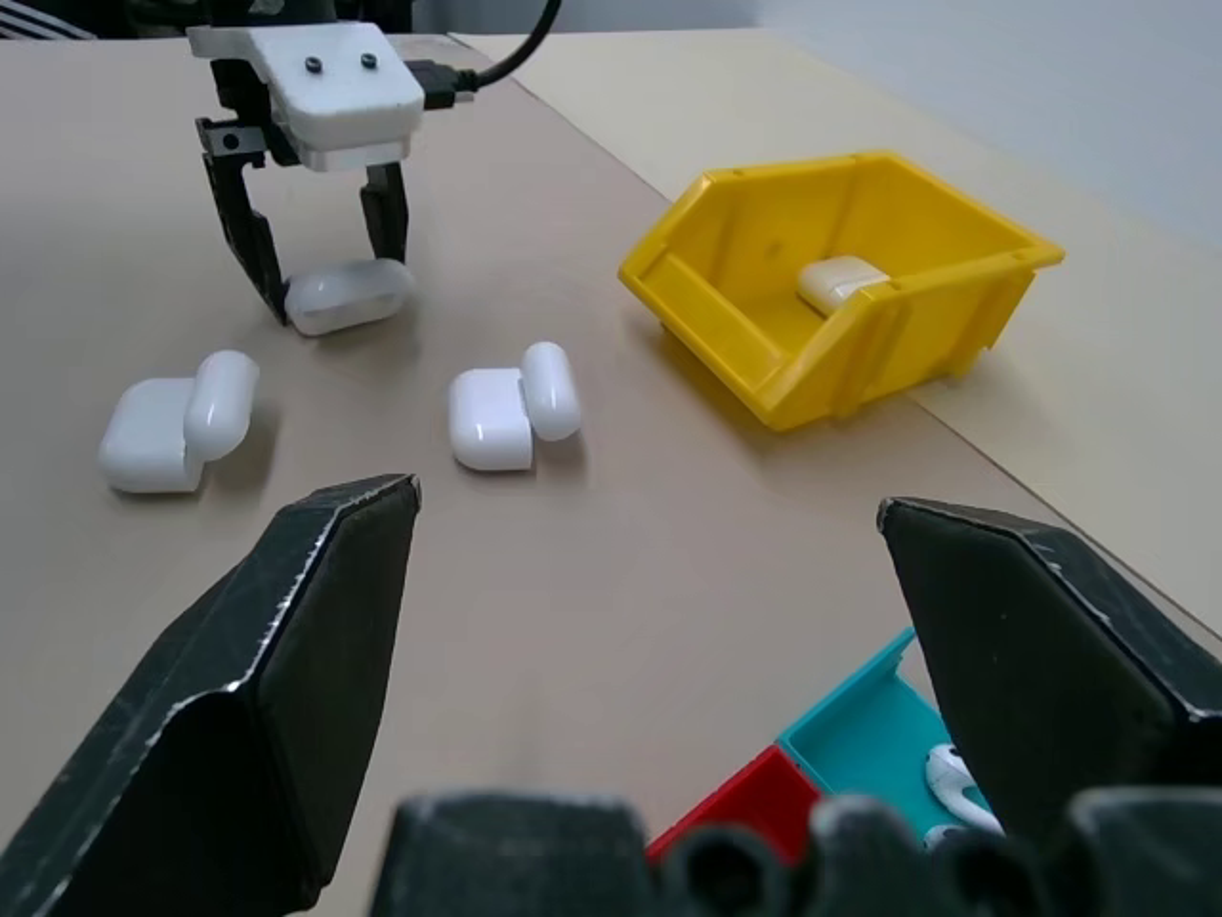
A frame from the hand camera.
How broad is the case near 348,291? -> 2.7 cm
Please estimate the real-world length of the case near 348,291, taking its longest visible dimension. -> 5.5 cm
the depth at the case near 348,291? -> 32.1 cm
